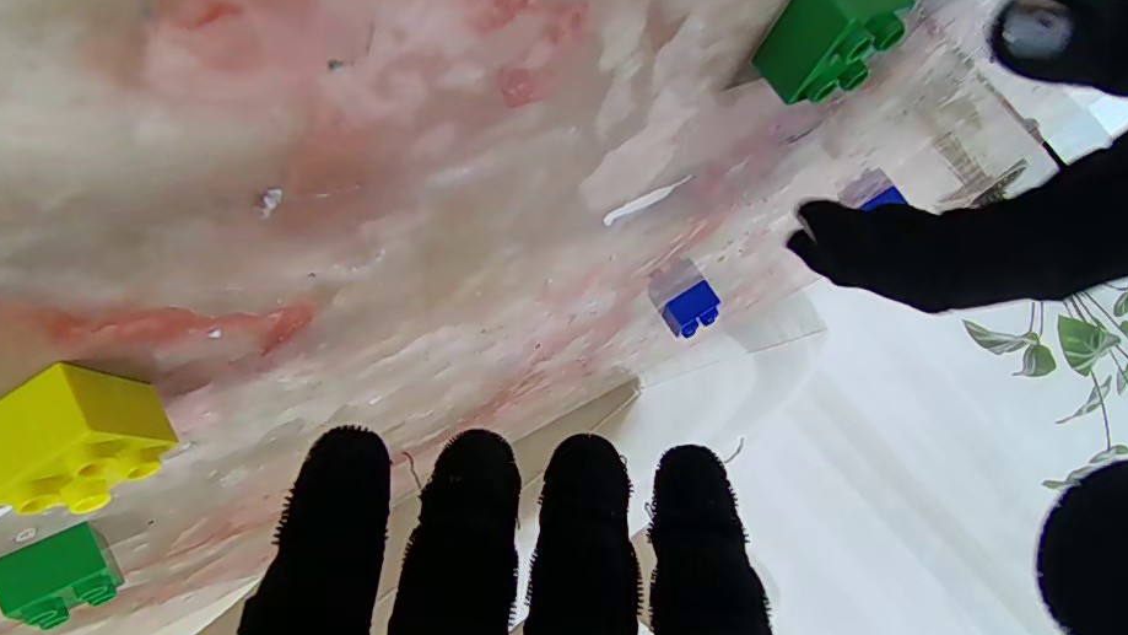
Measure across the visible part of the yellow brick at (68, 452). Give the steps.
Actual size ≈ 3.6 cm
Edge pixels: (23, 383), (103, 506)
Size in the image = √((103 - 23)² + (506 - 383)²) = 147 px
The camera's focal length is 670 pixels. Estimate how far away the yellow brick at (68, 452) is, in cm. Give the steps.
Distance = focal length · actual size / size in the image = 670 · 3.6 / 147 = 16.4 cm
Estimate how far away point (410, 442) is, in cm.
37.9
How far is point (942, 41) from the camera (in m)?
0.28
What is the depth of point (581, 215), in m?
0.24
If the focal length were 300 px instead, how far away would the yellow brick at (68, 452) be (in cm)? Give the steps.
Distance = focal length · actual size / size in the image = 300 · 3.6 / 147 = 7.3 cm
